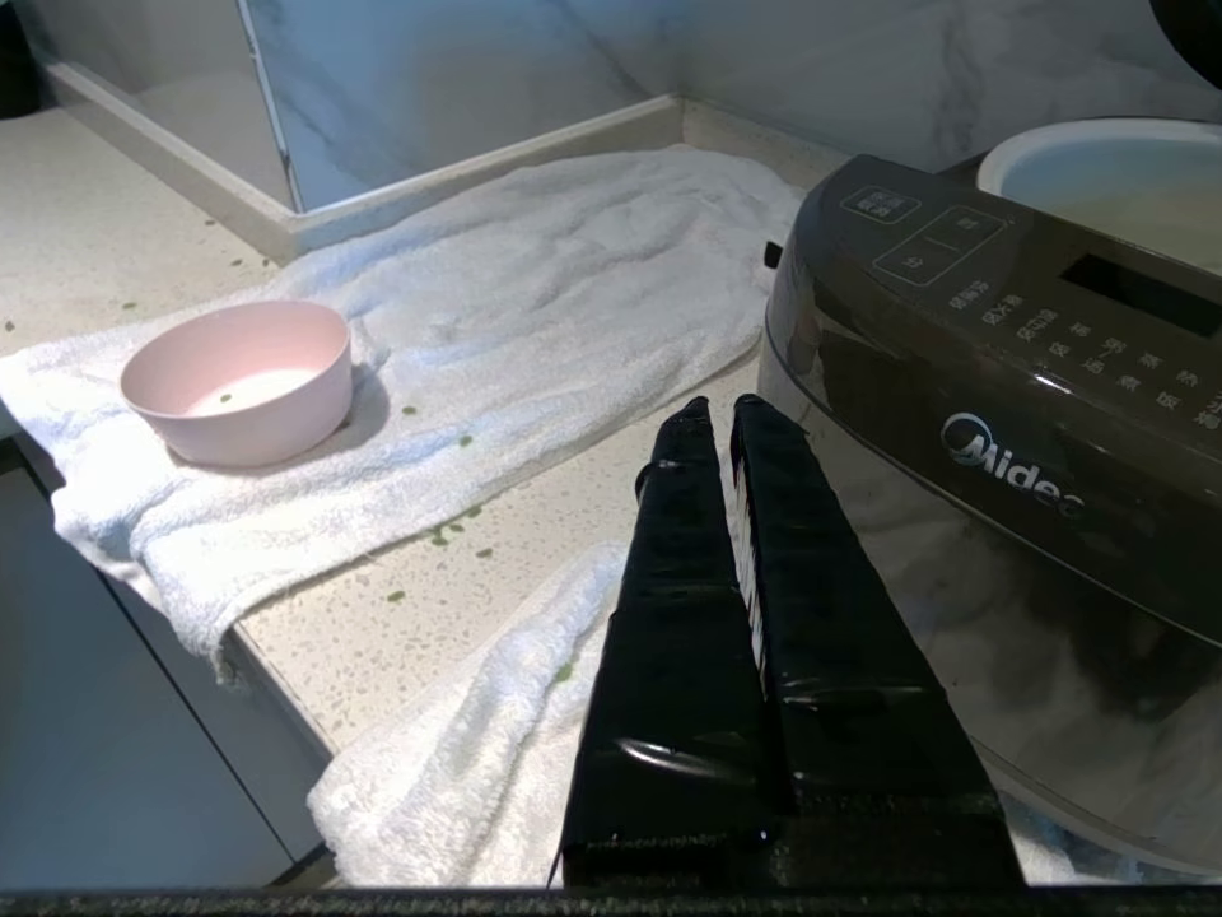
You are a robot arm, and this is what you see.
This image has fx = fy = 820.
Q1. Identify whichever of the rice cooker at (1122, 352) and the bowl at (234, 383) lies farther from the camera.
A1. The bowl

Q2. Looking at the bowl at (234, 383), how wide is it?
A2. 11.8 cm

